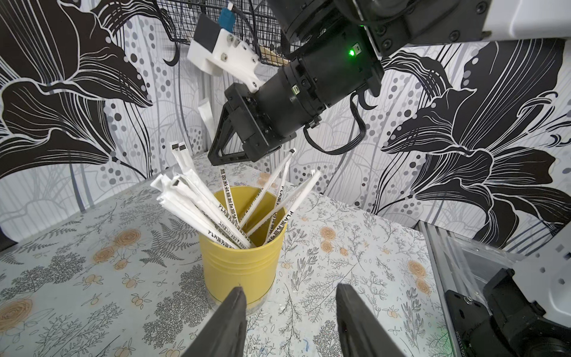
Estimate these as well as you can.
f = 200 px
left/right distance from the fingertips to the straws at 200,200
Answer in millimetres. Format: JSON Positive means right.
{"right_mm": -97}
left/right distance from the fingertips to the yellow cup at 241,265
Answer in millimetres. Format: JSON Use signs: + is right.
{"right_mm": -55}
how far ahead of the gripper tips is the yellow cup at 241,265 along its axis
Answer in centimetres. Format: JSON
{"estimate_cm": 10.2}
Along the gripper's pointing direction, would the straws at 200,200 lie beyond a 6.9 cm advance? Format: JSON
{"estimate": true}
